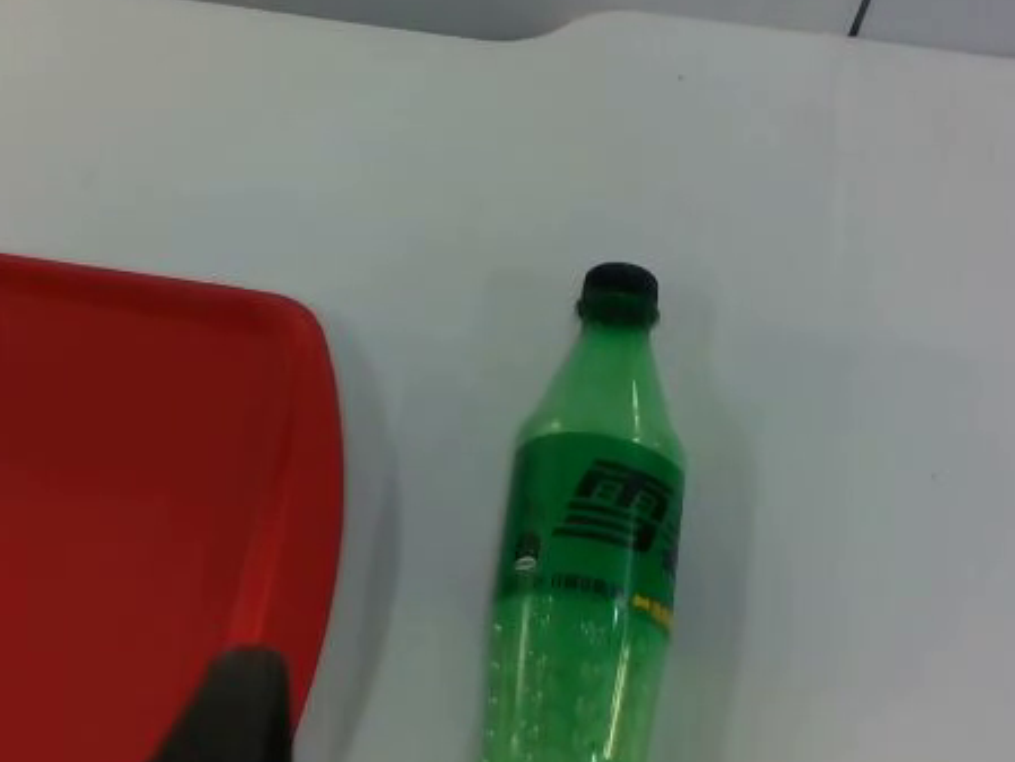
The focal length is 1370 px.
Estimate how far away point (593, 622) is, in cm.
44.6
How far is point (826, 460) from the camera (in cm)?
53.3
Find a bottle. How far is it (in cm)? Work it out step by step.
Pixel: (591, 530)
Opposite edges: (499, 562), (674, 578)
Size in the image = sqrt((674 - 499)**2 + (578 - 562)**2) = 176 px
Physical size ~ 5.9 cm
Distance from the camera = focal length * physical size / size in the image = 1370 * 5.9 / 176 = 45.9 cm
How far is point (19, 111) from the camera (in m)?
0.63
